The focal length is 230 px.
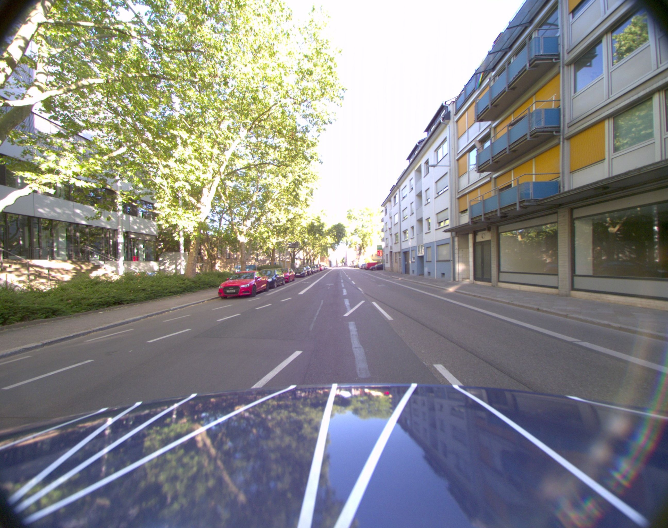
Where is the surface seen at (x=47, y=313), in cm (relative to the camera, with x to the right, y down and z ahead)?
(-858, 138, 699)

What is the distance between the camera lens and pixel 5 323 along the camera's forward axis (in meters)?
6.24

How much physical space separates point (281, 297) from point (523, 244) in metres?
13.5

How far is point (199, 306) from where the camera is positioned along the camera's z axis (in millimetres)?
10998

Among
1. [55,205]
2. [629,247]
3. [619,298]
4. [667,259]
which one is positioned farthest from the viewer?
[55,205]

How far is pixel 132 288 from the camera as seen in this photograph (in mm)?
10742

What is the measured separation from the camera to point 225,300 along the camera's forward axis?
491 inches

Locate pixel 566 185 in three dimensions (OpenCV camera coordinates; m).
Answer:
(8.73, -3.07, 8.87)

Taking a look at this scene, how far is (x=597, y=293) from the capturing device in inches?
315

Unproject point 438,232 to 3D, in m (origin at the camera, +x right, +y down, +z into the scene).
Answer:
(8.87, -2.95, 20.18)

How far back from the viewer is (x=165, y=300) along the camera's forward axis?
38.3 feet

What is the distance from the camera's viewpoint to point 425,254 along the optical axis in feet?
77.2

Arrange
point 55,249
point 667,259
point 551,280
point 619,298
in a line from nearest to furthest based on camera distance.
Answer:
point 619,298 < point 551,280 < point 667,259 < point 55,249

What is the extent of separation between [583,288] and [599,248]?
23.4ft

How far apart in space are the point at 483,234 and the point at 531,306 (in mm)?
7099

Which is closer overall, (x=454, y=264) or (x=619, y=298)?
(x=619, y=298)

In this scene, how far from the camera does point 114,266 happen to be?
22549 mm

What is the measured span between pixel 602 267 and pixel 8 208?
24538mm

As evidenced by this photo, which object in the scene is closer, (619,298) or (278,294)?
(619,298)

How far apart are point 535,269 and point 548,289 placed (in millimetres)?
3591

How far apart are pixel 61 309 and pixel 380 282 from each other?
18528 millimetres

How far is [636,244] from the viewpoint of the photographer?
12691 mm

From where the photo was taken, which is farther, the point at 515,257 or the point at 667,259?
the point at 667,259
